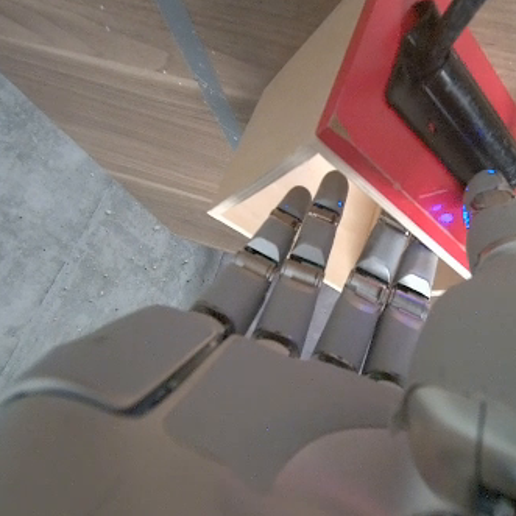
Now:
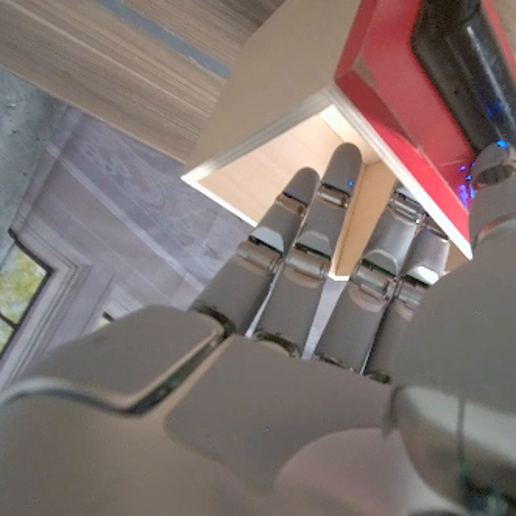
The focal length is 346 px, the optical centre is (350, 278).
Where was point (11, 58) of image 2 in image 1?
[184, 229]
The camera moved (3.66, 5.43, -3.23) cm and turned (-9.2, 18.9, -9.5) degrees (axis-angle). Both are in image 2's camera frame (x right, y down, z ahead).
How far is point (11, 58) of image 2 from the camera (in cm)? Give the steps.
Match in image 1: (184, 229)
Lens distortion: small, but non-square pixels can throw off triangulation
Depth ≈ 43.0 cm
